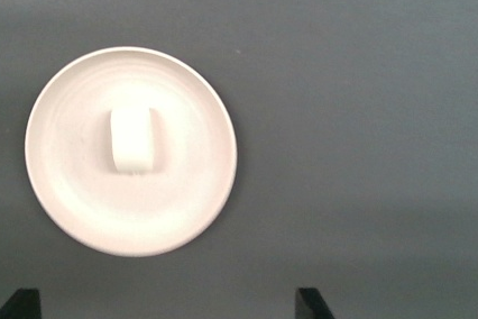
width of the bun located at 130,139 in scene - 4 centimetres
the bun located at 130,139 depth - 39 centimetres
